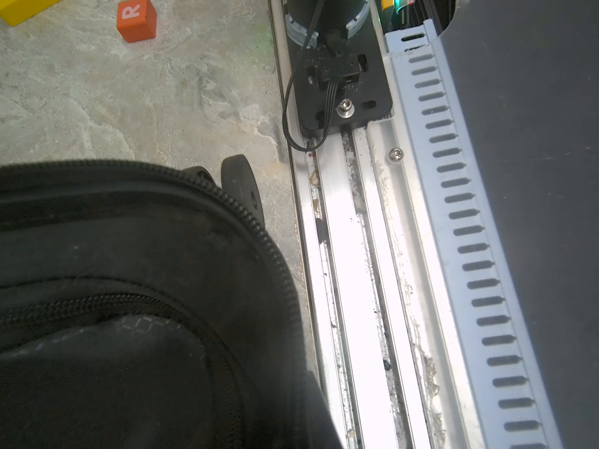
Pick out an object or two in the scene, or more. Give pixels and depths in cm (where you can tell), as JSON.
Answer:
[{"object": "zippers", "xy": [240, 210]}, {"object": "black wheel", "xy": [244, 186]}, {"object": "orange block", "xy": [136, 19], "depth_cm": 23.2}]

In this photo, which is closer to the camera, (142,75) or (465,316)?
(465,316)

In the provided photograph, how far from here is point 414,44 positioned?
7.94 inches

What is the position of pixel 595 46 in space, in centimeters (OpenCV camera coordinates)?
(20.9, -11.8, 18.6)

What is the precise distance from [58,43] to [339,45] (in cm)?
28.3

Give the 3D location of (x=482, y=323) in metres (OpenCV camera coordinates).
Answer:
(0.112, 0.057, 0.154)

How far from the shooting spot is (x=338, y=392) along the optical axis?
157 mm

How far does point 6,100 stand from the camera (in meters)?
0.24

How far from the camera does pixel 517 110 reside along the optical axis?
0.18m

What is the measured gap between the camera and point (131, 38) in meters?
0.24

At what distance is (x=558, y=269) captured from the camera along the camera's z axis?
0.16 m

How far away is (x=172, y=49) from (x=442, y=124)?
243 mm

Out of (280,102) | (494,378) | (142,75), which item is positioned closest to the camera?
(494,378)

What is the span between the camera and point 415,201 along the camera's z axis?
17.5 centimetres

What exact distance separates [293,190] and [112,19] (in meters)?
0.26

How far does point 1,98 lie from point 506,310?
461 millimetres

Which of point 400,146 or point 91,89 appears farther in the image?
point 91,89

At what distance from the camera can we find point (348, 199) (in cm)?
18.4
